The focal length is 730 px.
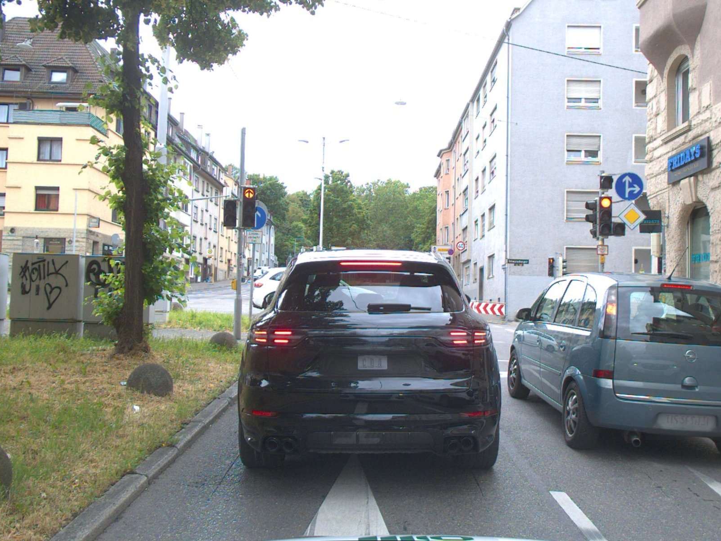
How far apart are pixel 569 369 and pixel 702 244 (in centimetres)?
1118

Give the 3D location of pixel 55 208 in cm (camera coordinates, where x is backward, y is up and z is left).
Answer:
(-4731, 380, 1961)

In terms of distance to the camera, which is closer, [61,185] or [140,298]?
[140,298]

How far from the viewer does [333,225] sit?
61082 millimetres

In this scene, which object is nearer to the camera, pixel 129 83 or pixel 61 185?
pixel 129 83

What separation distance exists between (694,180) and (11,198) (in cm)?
4296

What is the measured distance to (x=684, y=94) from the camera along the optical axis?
1671cm

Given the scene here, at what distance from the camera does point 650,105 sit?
58.8ft

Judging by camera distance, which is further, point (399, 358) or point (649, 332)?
point (649, 332)

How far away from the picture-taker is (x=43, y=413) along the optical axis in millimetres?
6328

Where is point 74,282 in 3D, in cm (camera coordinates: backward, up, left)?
(-1245, -20, 485)

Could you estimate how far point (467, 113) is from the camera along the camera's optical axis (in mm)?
52872

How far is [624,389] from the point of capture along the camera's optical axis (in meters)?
6.14

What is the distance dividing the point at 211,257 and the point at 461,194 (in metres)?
29.5

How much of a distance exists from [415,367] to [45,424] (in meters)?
3.16

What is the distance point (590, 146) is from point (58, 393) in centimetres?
3312

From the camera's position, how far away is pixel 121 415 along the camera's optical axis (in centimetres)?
671

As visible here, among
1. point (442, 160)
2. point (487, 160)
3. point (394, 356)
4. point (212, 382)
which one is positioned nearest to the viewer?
point (394, 356)

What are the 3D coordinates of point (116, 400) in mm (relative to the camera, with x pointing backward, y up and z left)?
(-7441, -1249, 2466)

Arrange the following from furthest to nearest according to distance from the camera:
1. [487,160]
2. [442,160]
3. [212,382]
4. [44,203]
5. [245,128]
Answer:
[442,160]
[44,203]
[487,160]
[245,128]
[212,382]

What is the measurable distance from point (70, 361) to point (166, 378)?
2244mm

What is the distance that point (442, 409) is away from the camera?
487 cm

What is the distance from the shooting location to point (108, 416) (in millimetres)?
6469
